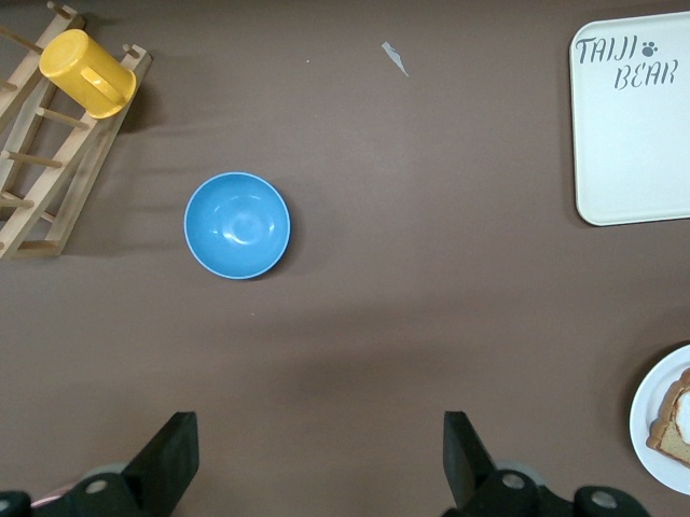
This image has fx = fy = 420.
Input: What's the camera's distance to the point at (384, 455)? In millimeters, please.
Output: 605 millimeters
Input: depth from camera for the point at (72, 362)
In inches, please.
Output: 23.5 inches
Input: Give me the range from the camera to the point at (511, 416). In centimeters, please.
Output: 59.7 centimeters
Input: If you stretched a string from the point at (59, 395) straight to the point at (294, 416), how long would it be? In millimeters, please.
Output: 345 millimeters
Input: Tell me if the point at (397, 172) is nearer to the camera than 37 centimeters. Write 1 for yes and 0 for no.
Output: 0
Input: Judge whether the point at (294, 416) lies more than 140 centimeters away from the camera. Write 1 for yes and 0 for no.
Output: 0
